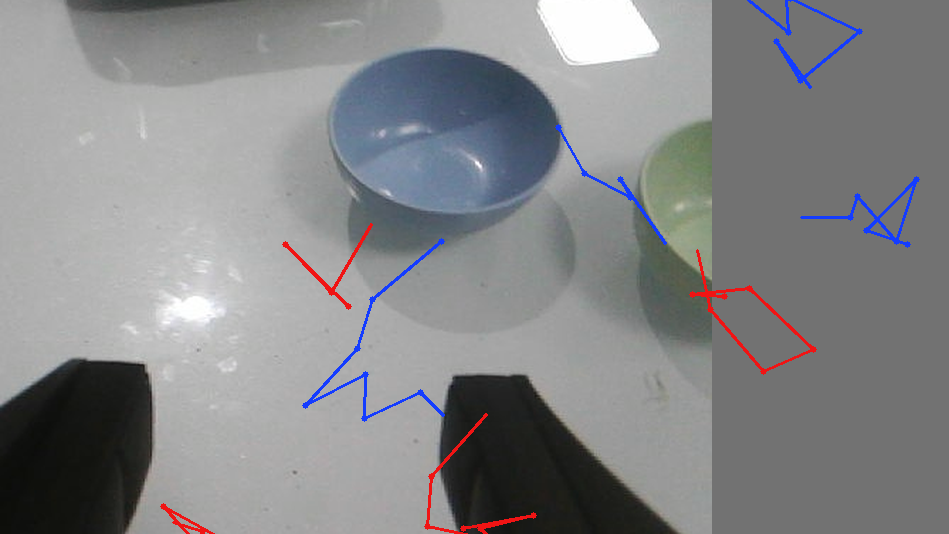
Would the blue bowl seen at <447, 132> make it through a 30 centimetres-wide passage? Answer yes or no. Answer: yes
